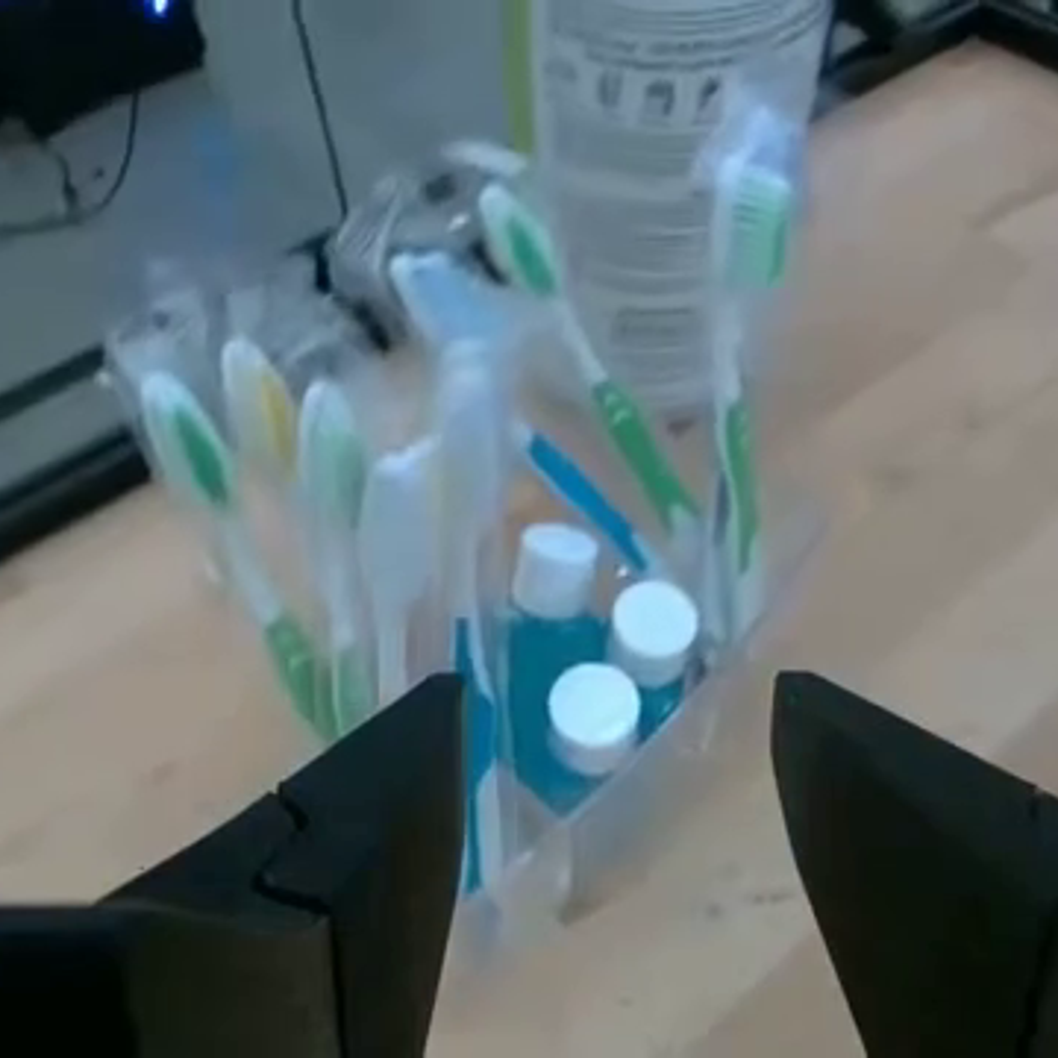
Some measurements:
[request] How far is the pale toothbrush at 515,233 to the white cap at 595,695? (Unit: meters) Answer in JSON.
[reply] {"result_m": 0.114}
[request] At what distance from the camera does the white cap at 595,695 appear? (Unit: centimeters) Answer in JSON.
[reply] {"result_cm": 23.7}
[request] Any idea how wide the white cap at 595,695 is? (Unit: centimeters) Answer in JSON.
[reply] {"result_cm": 2.2}
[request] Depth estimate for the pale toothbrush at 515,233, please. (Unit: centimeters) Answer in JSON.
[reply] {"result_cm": 23.0}
